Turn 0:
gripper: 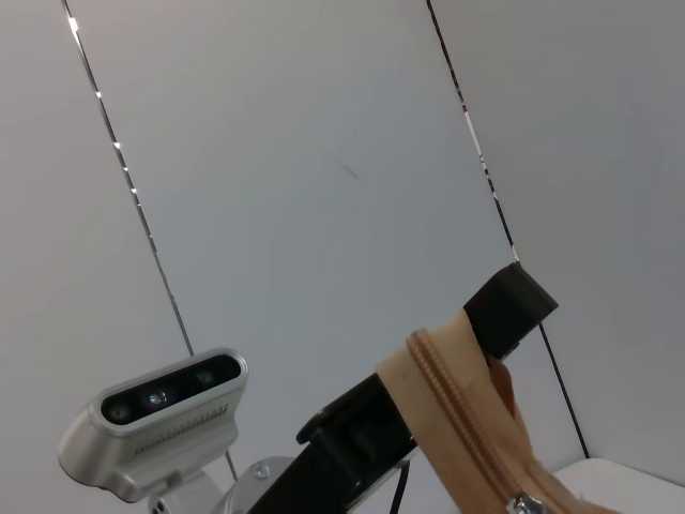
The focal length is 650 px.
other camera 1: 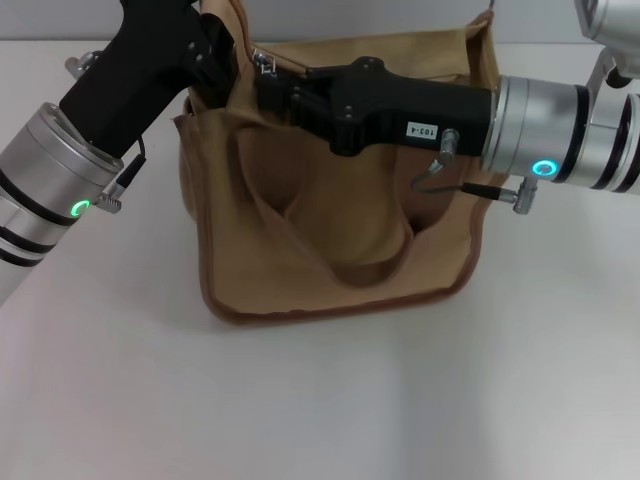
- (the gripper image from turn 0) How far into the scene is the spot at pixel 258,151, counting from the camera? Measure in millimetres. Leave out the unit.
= 743
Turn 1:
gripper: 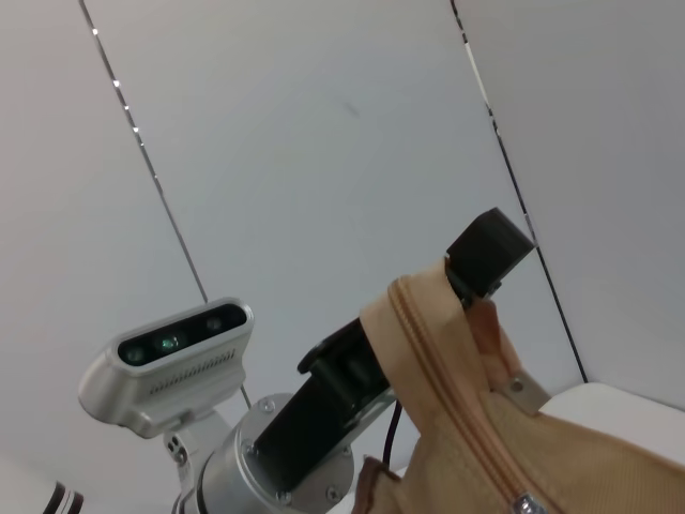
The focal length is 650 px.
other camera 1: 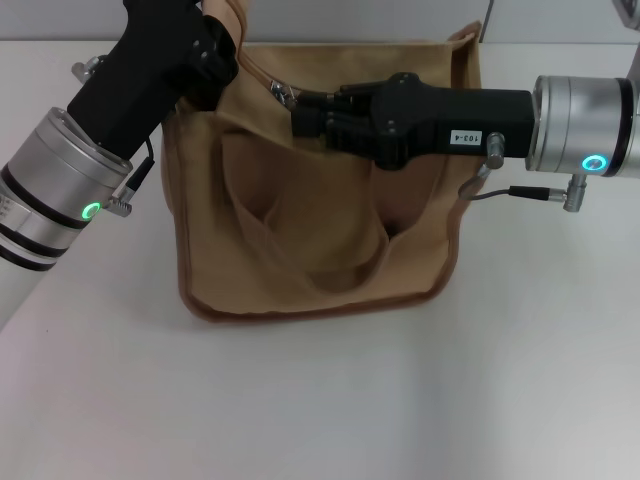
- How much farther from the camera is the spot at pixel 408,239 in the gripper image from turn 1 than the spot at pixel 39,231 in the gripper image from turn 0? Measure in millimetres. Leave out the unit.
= 110
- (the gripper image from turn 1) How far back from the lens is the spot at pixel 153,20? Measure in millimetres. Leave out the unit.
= 713
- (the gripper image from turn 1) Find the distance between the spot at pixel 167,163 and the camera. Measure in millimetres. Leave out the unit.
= 722
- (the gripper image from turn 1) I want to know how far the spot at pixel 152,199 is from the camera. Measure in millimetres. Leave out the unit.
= 720
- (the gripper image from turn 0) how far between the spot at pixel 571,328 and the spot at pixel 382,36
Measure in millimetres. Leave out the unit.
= 414
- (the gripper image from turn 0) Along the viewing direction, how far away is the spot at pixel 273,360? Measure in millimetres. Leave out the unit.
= 735
